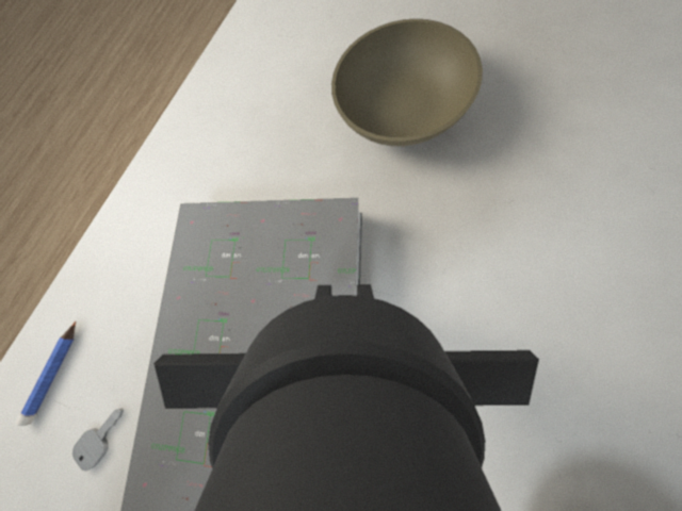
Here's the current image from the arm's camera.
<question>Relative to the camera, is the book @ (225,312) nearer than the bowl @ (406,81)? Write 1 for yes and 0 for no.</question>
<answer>1</answer>
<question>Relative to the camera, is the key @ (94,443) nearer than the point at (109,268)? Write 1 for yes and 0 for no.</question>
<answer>1</answer>
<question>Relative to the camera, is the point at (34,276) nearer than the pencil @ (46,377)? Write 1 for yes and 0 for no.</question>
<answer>0</answer>
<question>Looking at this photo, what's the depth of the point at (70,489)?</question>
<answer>0.212 m.</answer>
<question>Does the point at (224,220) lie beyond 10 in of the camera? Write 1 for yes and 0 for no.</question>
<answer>0</answer>
